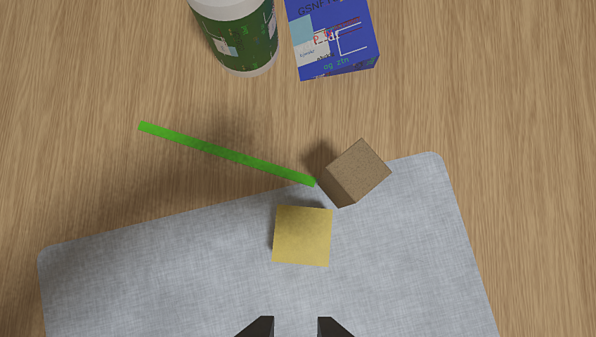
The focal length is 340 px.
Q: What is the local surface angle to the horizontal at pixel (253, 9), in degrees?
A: About 89 degrees.
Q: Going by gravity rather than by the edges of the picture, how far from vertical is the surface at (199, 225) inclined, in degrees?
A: About 90 degrees.
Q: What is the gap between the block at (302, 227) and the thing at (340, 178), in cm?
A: About 0.9 centimetres.
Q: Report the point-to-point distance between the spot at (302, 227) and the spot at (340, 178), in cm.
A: About 7.6 centimetres.
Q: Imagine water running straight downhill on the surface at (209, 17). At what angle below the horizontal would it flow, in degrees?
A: About 90 degrees.
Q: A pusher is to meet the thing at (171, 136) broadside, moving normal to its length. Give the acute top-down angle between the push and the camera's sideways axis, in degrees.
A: About 69 degrees.
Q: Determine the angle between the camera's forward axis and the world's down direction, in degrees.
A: About 9 degrees.
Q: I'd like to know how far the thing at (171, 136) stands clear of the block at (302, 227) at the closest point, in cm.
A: About 2.2 centimetres.
